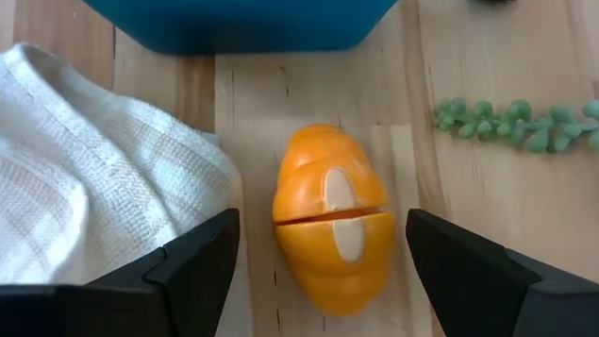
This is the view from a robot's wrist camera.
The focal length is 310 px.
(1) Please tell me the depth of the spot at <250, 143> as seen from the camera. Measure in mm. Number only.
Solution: 134
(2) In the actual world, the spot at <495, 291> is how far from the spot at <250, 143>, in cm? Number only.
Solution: 10.1
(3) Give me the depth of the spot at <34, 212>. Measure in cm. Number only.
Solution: 10.0
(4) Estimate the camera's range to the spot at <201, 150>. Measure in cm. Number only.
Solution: 10.8
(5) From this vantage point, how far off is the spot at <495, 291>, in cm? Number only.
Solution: 6.6
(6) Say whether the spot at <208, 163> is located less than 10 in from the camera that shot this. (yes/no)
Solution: yes
